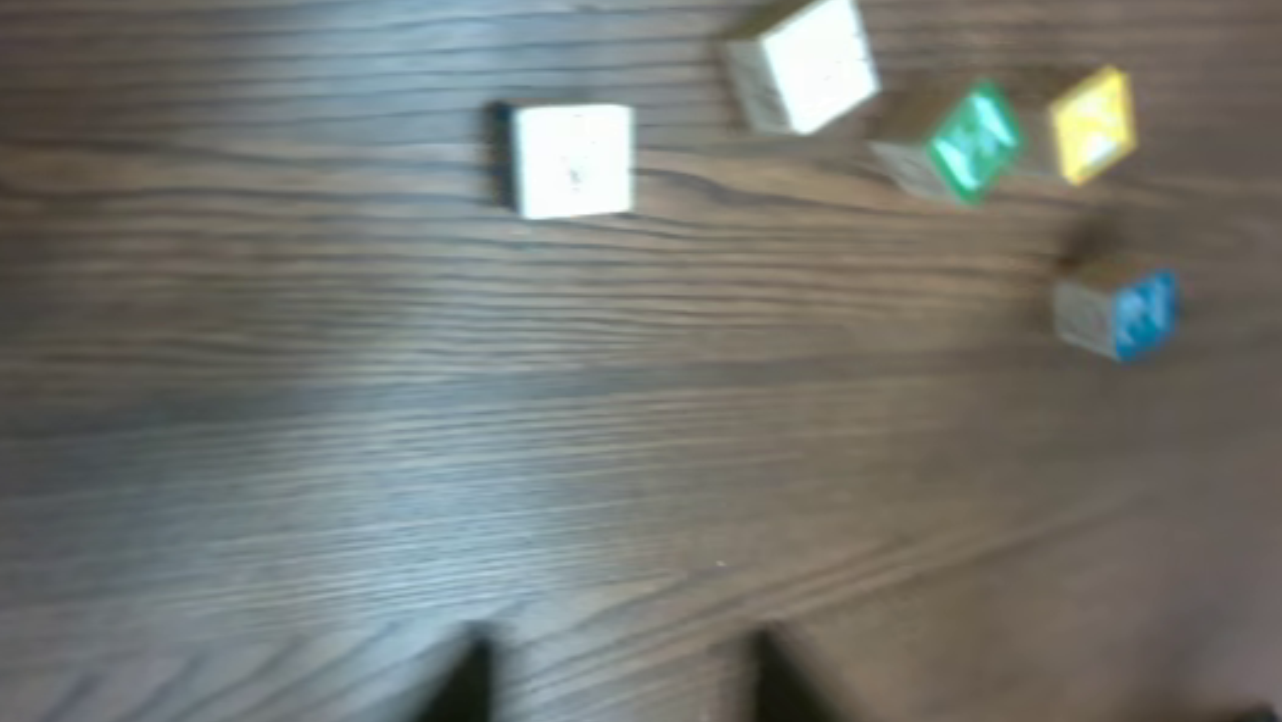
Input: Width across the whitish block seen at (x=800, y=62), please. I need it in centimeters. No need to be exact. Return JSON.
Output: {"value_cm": 4}
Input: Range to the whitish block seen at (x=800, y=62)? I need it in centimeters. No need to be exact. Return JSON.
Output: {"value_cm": 23}
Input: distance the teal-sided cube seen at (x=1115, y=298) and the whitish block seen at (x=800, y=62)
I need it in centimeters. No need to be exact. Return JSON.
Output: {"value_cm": 18}
